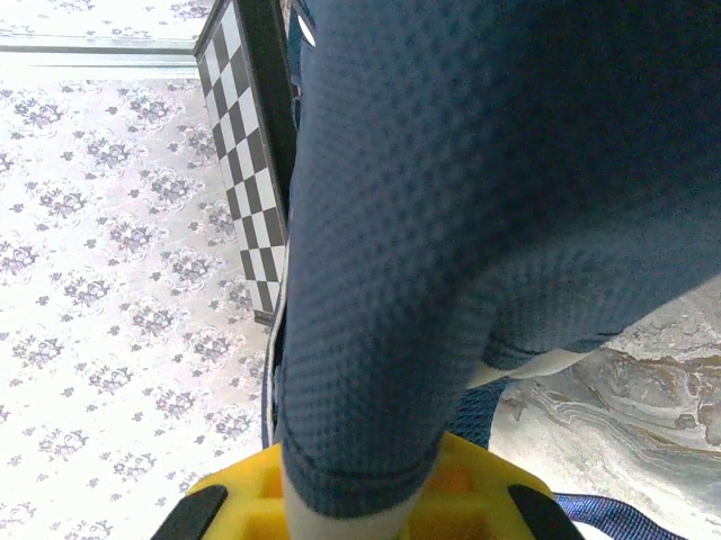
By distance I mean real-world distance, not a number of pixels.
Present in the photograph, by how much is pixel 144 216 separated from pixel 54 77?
20.2 cm

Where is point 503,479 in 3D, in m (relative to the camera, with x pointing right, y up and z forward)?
(0.021, -0.031, 0.064)

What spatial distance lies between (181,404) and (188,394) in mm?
15

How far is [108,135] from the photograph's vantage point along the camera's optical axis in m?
0.58

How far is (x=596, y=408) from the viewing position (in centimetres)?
23.5

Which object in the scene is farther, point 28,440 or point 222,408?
point 222,408

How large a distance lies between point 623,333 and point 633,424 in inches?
1.90

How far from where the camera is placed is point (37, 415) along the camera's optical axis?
0.51 m

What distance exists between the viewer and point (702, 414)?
19.2 centimetres

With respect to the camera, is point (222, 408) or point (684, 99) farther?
point (222, 408)

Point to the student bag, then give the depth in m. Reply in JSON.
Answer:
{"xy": [451, 201], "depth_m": 0.045}

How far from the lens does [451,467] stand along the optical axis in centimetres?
7.1

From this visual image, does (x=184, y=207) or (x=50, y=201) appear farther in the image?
(x=184, y=207)

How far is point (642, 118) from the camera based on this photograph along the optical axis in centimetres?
4.3

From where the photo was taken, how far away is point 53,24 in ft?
1.69

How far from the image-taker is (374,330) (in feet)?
0.16

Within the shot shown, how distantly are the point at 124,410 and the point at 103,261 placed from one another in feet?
0.63

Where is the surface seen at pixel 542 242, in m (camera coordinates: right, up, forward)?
(0.019, 0.003, 0.047)
